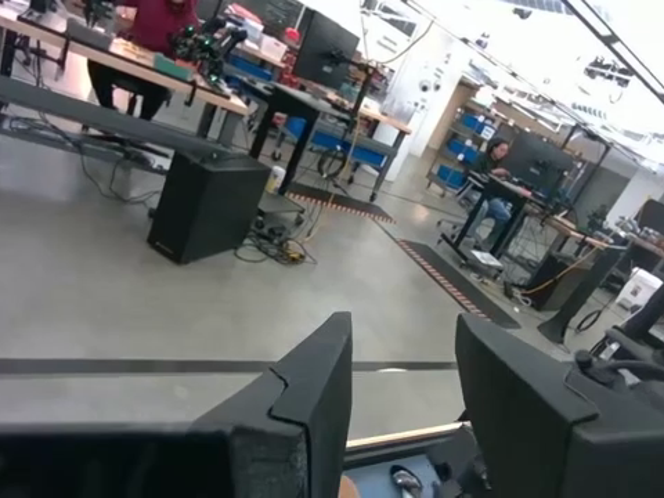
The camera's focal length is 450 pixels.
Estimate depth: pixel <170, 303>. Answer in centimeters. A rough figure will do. 218 cm.
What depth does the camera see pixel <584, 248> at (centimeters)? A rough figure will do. Roughly 458 cm from the viewpoint.
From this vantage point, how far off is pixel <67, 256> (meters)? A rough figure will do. The depth is 2.19 m.
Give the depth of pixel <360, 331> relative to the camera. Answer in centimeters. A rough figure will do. Around 269 cm.
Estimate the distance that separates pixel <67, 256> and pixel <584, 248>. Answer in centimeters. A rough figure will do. 461 cm or so.
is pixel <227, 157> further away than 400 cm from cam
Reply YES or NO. NO
